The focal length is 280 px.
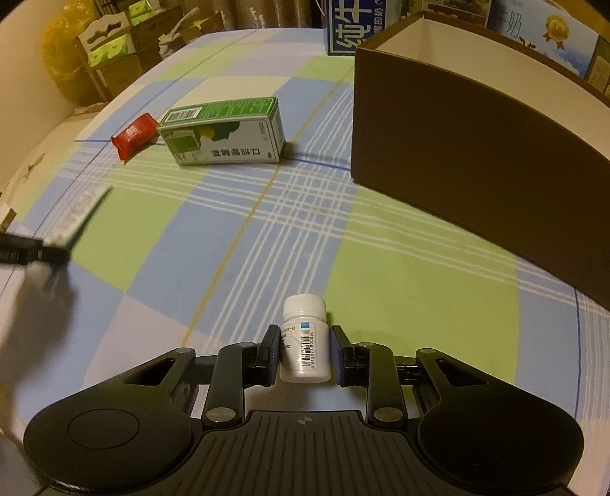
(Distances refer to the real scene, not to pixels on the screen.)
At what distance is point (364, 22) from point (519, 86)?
0.832ft

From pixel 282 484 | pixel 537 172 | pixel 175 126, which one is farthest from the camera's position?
pixel 175 126

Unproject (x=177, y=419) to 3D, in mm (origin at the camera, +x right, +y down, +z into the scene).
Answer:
(-28, 34, 52)

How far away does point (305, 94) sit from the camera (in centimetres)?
31.9

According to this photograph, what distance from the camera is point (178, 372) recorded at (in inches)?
2.88

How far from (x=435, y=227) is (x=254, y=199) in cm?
15.2

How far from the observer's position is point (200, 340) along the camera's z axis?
0.583 ft

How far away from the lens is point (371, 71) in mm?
143

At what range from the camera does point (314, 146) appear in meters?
0.265

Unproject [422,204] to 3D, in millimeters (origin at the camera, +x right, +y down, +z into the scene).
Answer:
(96, -49, 216)

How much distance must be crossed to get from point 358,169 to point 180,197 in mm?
163

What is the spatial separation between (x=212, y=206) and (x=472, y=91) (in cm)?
21.6

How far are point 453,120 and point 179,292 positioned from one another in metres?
0.220

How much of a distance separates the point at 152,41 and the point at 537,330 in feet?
4.708

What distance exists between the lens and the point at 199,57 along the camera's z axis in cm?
44.0

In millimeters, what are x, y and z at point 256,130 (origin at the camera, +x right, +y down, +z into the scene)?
(-41, -115, 226)

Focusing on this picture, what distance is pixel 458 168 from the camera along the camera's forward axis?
0.168 meters

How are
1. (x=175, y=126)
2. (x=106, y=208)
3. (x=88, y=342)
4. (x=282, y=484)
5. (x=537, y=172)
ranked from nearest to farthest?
1. (x=282, y=484)
2. (x=537, y=172)
3. (x=88, y=342)
4. (x=175, y=126)
5. (x=106, y=208)

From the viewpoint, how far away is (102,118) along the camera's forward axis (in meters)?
0.367

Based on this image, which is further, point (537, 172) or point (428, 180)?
point (428, 180)

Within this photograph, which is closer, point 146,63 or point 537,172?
point 537,172

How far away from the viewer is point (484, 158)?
148mm

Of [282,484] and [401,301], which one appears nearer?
[282,484]
